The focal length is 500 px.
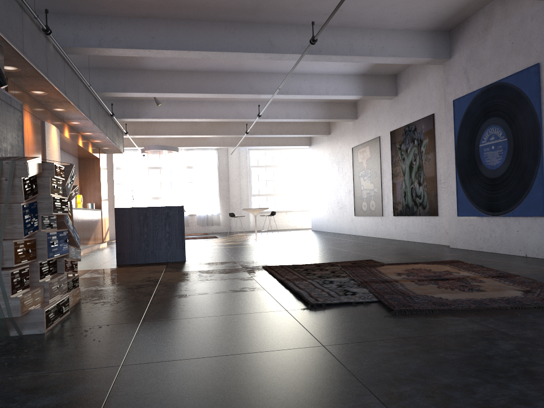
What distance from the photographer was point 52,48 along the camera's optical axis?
7304mm

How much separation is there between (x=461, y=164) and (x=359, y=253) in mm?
2424

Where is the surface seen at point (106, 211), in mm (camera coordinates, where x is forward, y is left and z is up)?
(14590, 4747, -205)

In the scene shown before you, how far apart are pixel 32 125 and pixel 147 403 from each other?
22.8ft

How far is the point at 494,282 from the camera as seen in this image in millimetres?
4608

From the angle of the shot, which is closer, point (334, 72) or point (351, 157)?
point (334, 72)

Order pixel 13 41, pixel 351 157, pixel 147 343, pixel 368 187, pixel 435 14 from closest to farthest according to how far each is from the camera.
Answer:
pixel 147 343 → pixel 13 41 → pixel 435 14 → pixel 368 187 → pixel 351 157

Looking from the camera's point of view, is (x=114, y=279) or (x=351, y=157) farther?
(x=351, y=157)

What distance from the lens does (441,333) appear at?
2.97 metres

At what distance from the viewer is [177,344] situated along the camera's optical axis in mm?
3039

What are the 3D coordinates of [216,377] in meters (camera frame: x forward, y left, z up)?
(2.38, 0.26, -0.83)

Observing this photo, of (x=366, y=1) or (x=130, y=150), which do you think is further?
(x=130, y=150)

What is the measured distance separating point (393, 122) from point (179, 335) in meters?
10.0

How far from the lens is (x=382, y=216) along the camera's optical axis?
42.6 ft

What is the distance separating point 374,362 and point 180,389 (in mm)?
952

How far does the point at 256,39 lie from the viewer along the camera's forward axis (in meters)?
8.41

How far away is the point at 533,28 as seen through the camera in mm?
6794

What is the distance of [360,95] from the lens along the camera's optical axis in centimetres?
1172

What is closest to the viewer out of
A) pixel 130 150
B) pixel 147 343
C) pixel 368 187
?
pixel 147 343

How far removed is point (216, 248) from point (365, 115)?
5.79m

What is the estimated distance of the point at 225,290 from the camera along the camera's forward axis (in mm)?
5086

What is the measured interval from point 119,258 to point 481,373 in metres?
7.21

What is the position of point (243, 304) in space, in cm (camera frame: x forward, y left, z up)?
(427, 24, -86)
